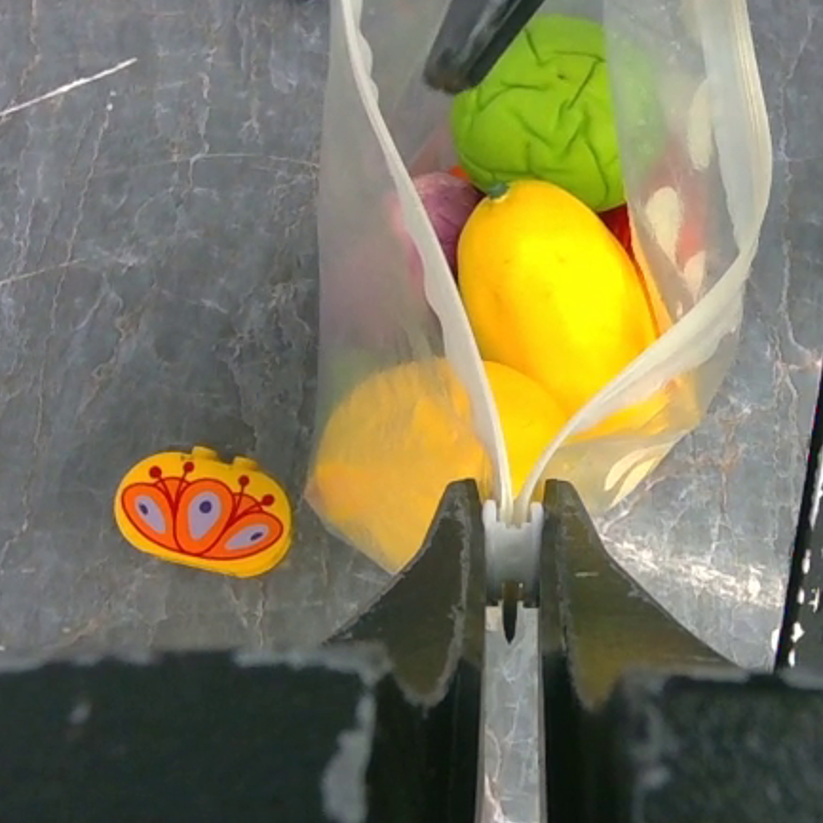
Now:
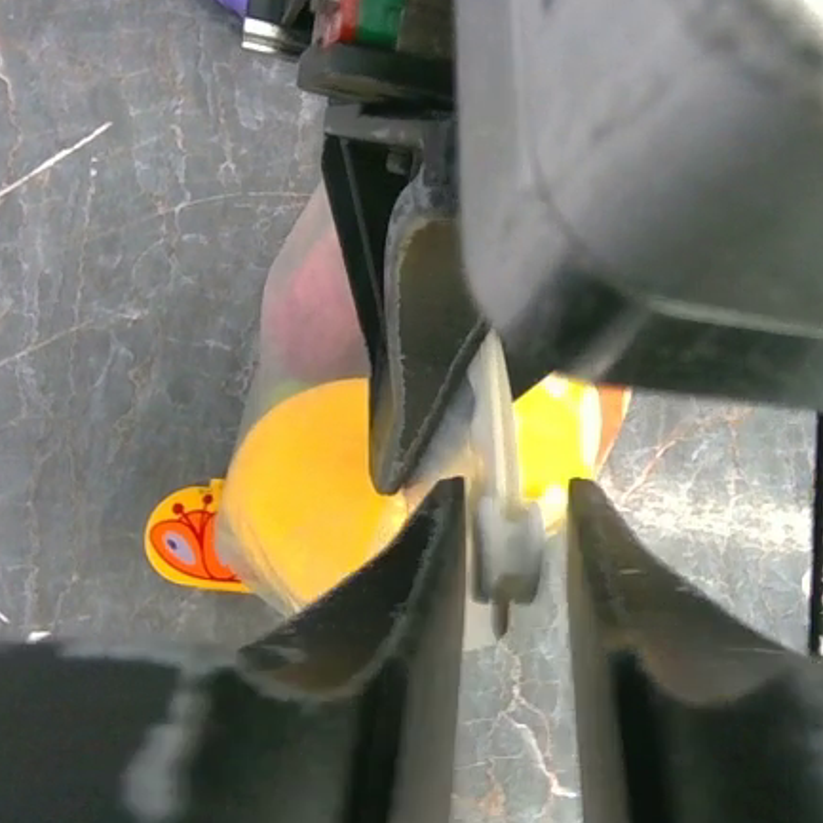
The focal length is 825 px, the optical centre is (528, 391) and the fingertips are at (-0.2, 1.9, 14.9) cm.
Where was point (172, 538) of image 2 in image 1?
[144, 502]
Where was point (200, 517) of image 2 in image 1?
[177, 485]
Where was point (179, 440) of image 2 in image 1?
[158, 398]
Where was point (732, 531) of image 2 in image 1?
[710, 576]
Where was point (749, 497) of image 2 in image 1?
[730, 544]
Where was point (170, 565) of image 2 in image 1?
[137, 530]
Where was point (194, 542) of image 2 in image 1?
[168, 510]
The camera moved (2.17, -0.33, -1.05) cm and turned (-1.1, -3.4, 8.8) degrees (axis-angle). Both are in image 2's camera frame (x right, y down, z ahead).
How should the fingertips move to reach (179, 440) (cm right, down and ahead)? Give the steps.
Match in image 1: (158, 398)
Lens distortion: small
Without the rotation = (158, 398) rotated by (1.1, 3.4, -8.8) degrees = (219, 434)
Disparity in x = 219 - 179 = 40 px
Pixels from centre = 219 - 528 = -309 px
Depth = (focal length · move right - pixels from centre · move ahead) / disparity = (825 · 2.17 - (-309) · (-1.05)) / 40 = (1790.25 - 324.45) / 40 = 1465.8 / 40 = 36.6 cm
Right of the camera = (x - centre x) · depth / focal length = (179 - 528) · 36.6 / 825 = -15.5 cm
Down from the camera = (y - centre y) · depth / focal length = (440 - 391) · 36.6 / 825 = 2.2 cm
From the fingertips = (right, down, depth) - fingertips = (-15.5, 2.2, 36.6) - (-0.2, 1.9, 14.9) = (-15.3, 0.3, 21.7) cm
Is that point where the fingertips would close? no
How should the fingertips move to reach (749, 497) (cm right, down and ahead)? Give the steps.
Match in image 1: (730, 544)
Lens distortion: small
Without the rotation = (730, 544) rotated by (1.1, 3.4, -8.8) degrees = (802, 493)
Disparity in x = 802 - 749 = 53 px
Pixels from centre = 802 - 528 = 274 px
Depth = (focal length · move right - pixels from centre · move ahead) / disparity = (825 · 2.17 - 274 · (-1.05)) / 53 = (1790.25 - (-287.7)) / 53 = 2077.95 / 53 = 39.2 cm
Right of the camera = (x - centre x) · depth / focal length = (749 - 528) · 39.2 / 825 = 10.5 cm
Down from the camera = (y - centre y) · depth / focal length = (497 - 391) · 39.2 / 825 = 5.0 cm
From the fingertips = (right, down, depth) - fingertips = (10.5, 5.0, 39.2) - (-0.2, 1.9, 14.9) = (10.7, 3.1, 24.3) cm
Is that point where the fingertips would close? no
